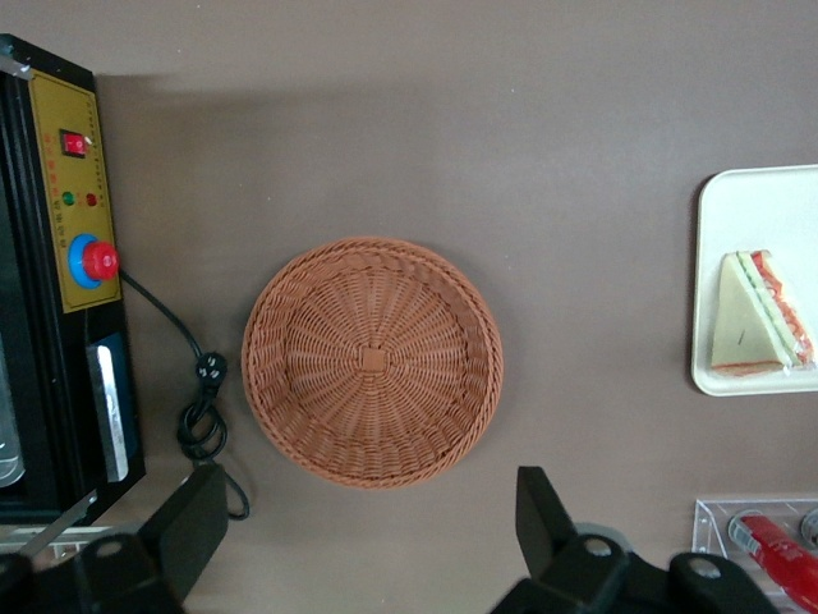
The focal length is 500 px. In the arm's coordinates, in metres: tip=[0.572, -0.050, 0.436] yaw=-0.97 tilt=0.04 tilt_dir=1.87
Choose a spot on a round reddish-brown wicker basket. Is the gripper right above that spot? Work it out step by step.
Round reddish-brown wicker basket: at (373, 354)
Spot straight below the gripper: (412, 302)
Gap right in the image ≈ -0.047 m
Gap up in the image ≈ -0.062 m
Image right, in the arm's axes = (cos(yaw), sin(yaw)) = (cos(-0.97), sin(-0.97)) = (0.565, -0.825)
Image up, in the arm's axes = (-sin(yaw), cos(yaw)) = (0.825, 0.565)
Move = gap right × image right + gap up × image up = -0.047 × (0.565, -0.825) + (-0.062) × (0.825, 0.565) = (-0.078, 0.004) m
New position = tip + move = (0.572, -0.050) + (-0.078, 0.004) = (0.494, -0.046) m
Distance to move = √((-0.078)² + 0.004²) = 0.078 m
Lined up (within 0.02 m)? 0.078 ≥ 0.02, so no
